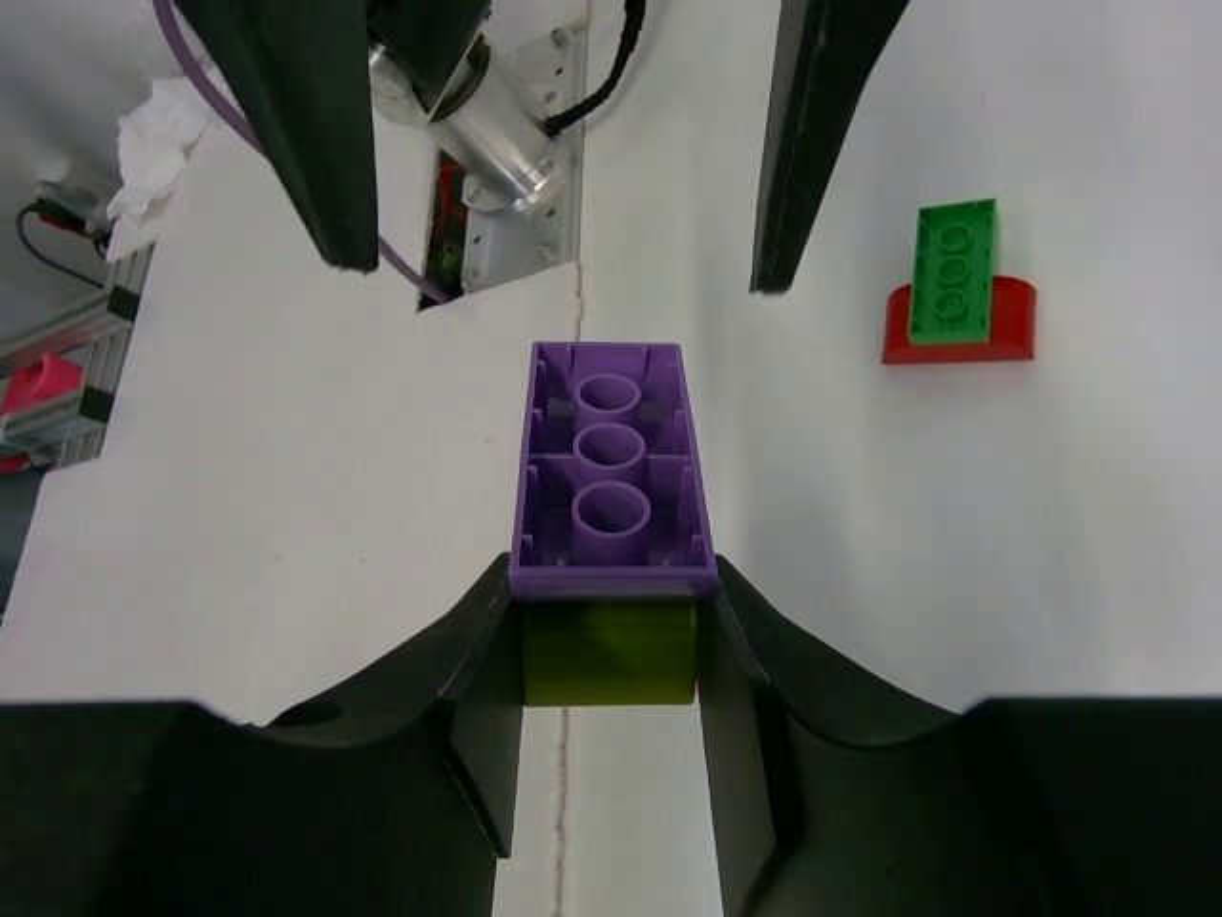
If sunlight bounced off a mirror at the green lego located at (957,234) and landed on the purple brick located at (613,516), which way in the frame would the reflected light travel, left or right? left
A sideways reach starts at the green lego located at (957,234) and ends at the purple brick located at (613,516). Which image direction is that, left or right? left
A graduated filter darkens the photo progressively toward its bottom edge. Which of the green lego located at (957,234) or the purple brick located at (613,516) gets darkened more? the purple brick
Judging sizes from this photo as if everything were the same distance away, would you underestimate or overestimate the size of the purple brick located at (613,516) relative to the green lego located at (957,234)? overestimate
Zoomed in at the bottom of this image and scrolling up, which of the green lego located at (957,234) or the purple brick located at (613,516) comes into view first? the purple brick
